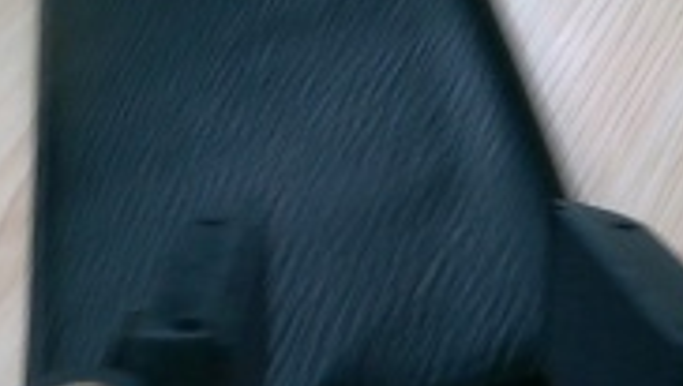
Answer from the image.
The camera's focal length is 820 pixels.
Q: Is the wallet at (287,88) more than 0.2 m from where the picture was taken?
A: no
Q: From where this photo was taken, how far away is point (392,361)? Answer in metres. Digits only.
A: 0.130
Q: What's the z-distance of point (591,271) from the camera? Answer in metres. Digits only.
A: 0.087
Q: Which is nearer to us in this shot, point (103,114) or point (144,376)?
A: point (144,376)
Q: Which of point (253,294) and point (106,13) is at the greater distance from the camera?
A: point (106,13)
